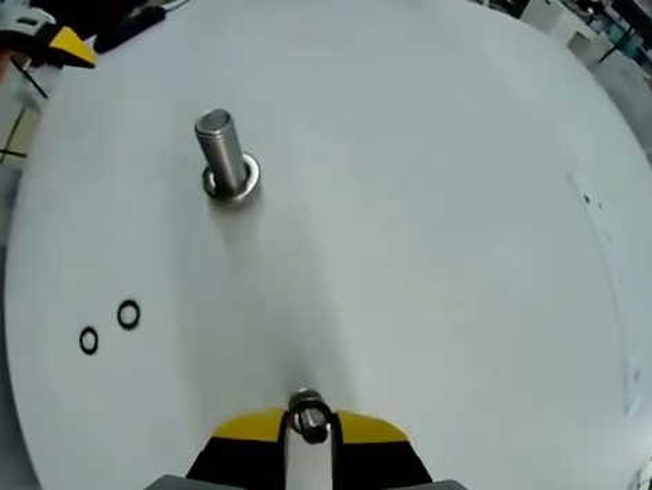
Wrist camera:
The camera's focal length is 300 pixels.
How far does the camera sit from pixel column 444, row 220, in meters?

0.193

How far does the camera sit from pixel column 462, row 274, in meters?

0.180

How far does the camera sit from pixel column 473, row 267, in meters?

0.183

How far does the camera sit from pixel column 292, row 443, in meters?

0.133

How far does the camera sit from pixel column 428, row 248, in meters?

0.184

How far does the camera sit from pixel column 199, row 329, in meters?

0.151

